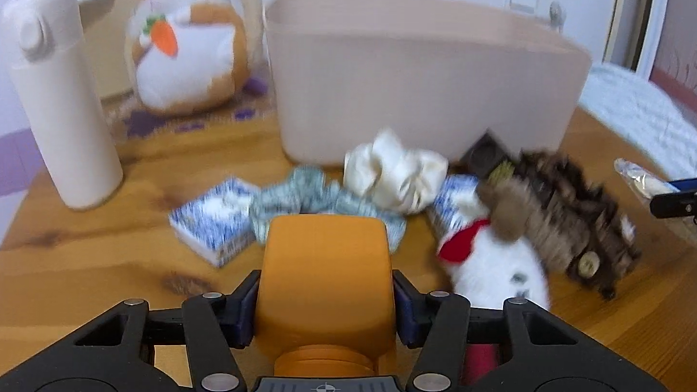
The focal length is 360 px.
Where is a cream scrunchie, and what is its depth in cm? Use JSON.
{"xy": [395, 171], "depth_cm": 20.1}
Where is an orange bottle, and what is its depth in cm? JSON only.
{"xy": [325, 281], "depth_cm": 11.8}
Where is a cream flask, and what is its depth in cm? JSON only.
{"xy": [63, 94], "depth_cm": 20.0}
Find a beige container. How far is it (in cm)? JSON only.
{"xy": [424, 79], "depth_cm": 23.6}
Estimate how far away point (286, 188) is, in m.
0.214
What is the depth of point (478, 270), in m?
0.165
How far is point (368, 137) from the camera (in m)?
0.271
